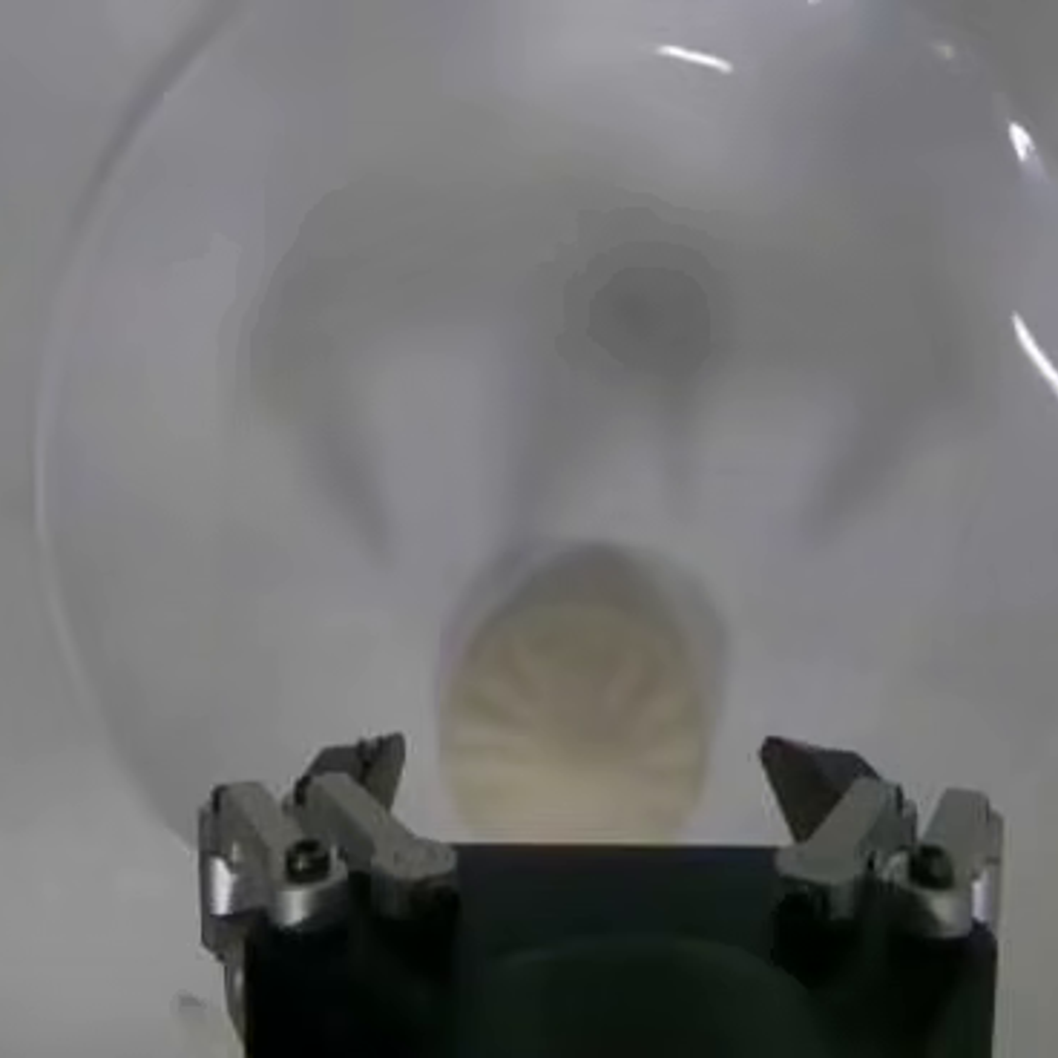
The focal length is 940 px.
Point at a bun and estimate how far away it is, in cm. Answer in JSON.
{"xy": [585, 691], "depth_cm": 29.3}
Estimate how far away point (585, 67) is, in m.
0.267
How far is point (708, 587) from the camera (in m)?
0.298
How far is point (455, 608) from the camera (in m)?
0.286
